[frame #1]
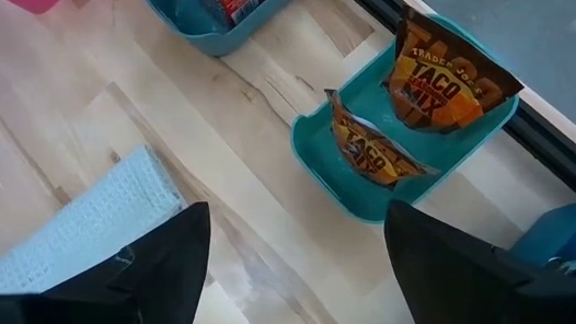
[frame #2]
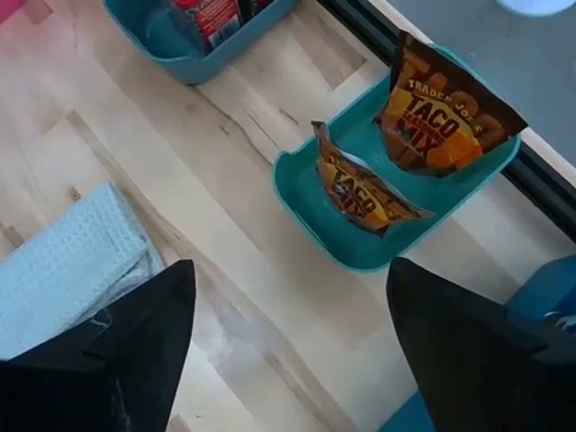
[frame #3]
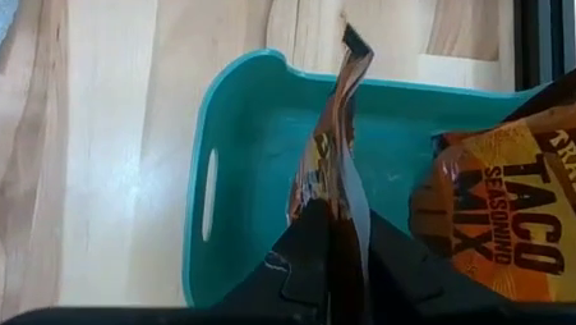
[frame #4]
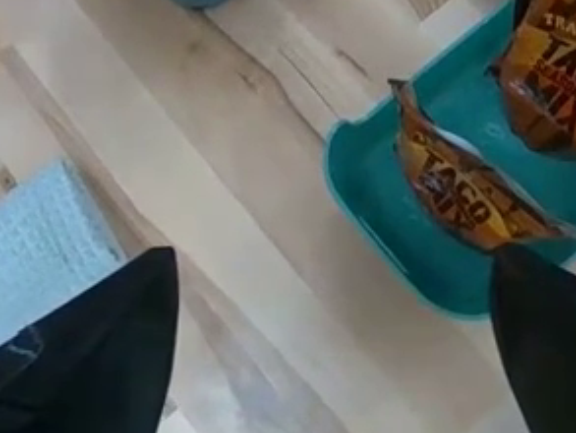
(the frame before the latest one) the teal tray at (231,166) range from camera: 18 centimetres
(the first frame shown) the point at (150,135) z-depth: 35 centimetres
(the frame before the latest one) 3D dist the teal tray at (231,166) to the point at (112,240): 7 centimetres
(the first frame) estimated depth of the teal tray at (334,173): 32 centimetres
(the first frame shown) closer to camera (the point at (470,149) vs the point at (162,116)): the point at (470,149)
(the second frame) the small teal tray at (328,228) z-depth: 32 centimetres
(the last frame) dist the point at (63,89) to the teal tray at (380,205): 19 centimetres
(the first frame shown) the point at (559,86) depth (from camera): 31 centimetres
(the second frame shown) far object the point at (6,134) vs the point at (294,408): the point at (6,134)
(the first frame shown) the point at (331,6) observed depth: 35 centimetres
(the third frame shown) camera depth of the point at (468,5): 21 centimetres
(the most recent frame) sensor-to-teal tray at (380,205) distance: 32 centimetres
